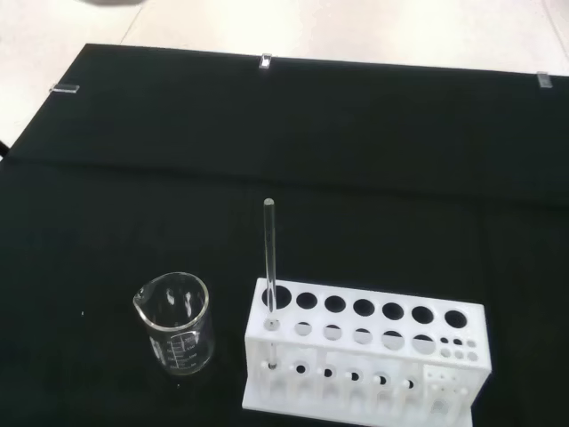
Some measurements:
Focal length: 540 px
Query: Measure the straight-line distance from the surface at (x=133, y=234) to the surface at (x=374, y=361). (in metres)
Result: 0.358
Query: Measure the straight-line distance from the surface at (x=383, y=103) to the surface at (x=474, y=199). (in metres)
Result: 0.248
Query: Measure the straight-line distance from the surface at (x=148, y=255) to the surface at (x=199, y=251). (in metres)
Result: 0.063
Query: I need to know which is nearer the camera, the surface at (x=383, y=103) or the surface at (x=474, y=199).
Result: surface at (x=474, y=199)
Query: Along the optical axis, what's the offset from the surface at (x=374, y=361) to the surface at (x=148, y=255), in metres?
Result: 0.154
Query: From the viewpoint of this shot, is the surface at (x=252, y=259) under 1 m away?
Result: Yes
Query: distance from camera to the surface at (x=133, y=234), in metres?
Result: 0.715
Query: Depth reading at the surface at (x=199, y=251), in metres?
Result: 0.698
